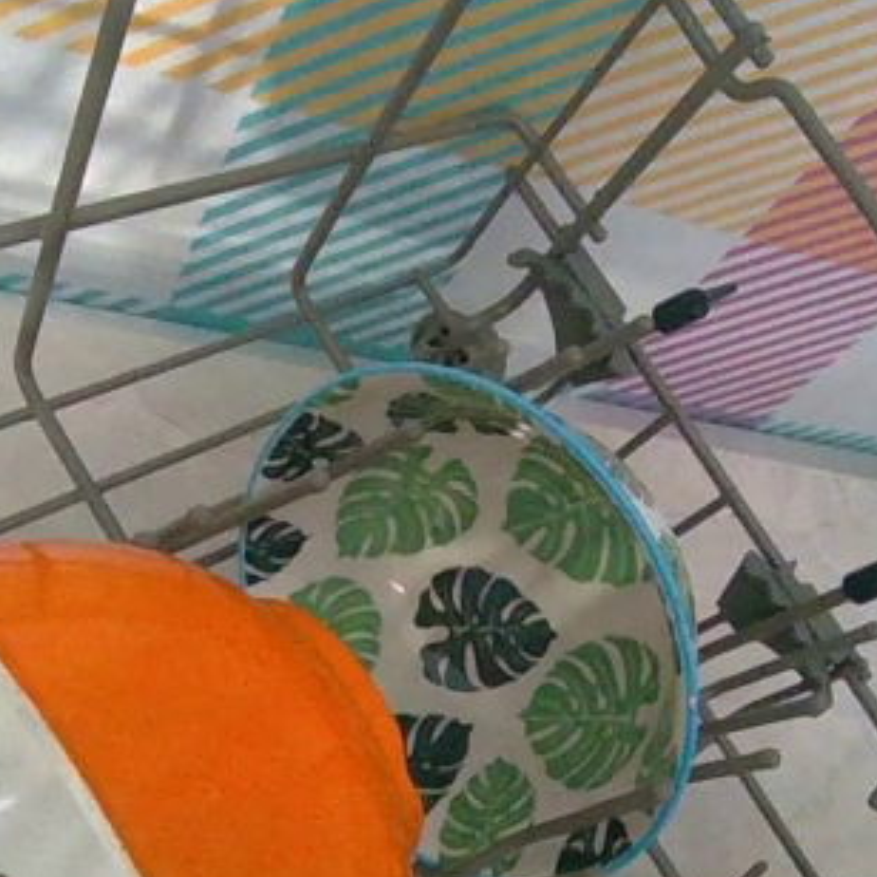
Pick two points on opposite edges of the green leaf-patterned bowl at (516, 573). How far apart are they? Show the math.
Real size ≈ 11.7 cm
Edges: (347, 371), (636, 856)
Size in pixels = √((636 − 347)² + (856 − 371)²) = 565 px
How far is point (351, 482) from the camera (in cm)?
27.6
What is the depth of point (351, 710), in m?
0.169
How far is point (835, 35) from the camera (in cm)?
30.8
